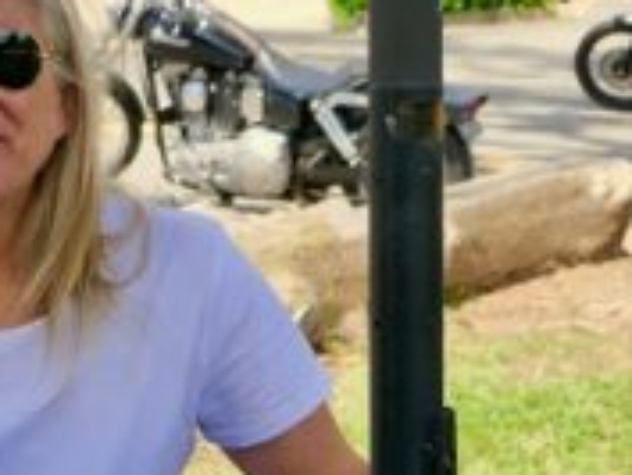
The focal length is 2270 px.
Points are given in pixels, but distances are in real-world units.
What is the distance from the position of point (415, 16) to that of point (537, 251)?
22.7 ft

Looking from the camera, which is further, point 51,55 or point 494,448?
point 494,448

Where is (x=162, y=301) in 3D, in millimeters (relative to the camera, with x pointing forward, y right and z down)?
(2625, -173, 73)

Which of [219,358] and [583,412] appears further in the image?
[583,412]

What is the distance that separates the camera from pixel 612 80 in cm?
1549

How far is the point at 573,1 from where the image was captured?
27116 mm

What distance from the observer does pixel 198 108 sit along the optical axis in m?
10.2

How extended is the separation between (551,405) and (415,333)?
5.00m

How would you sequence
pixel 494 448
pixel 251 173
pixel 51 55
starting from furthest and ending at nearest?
pixel 251 173
pixel 494 448
pixel 51 55

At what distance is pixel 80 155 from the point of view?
2673 mm

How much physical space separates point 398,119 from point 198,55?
8567 mm

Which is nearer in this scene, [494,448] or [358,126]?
[494,448]

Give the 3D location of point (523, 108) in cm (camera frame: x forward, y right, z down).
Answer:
(1541, 140, -87)

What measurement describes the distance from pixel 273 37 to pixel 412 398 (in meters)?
20.7

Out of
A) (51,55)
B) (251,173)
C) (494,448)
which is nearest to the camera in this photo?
(51,55)

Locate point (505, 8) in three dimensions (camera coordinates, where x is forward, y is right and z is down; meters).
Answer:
(24.09, 2.00, -2.43)

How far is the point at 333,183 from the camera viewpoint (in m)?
9.97

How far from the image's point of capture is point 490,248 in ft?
26.7

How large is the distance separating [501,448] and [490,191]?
2370 mm

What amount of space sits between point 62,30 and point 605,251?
636 centimetres

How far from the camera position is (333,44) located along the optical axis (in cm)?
2139

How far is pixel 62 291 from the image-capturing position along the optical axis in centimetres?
257

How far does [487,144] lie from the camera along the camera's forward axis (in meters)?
13.3
